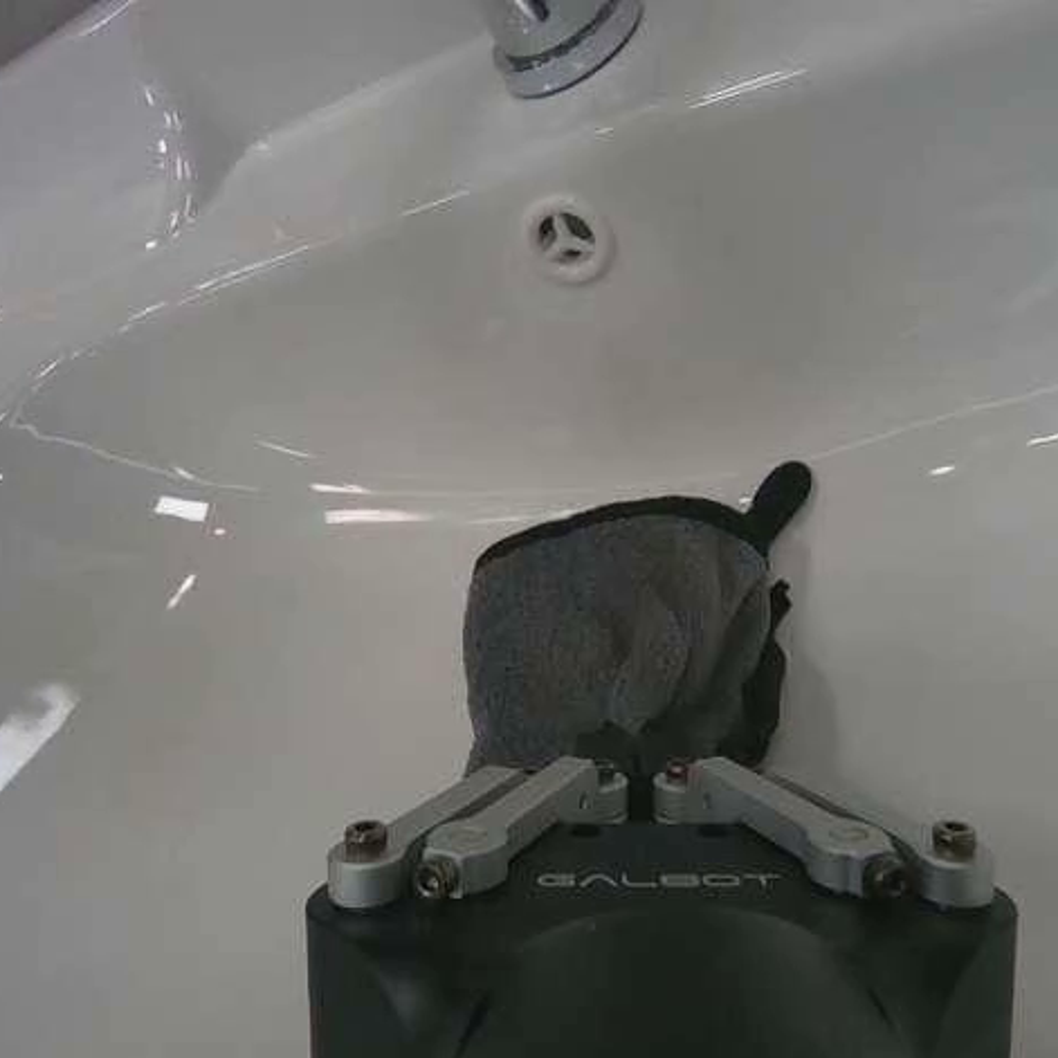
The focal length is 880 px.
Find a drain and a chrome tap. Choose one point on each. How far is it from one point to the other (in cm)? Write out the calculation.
Drain: pixel (567, 236), depth ≈ 26.6 cm
Chrome tap: pixel (553, 43), depth ≈ 26.4 cm
Offset across the image ≈ 5.8 cm
Depth offset = 26.6 − 26.4 = 0.2 cm
Distance = √(offset across the image² + depth offset²) = √(5.8² + 0.2²) = 5.8 cm
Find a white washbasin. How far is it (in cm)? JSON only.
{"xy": [252, 365], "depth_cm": 34.2}
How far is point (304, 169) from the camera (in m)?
0.340
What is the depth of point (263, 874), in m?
0.299
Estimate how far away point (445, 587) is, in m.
0.334
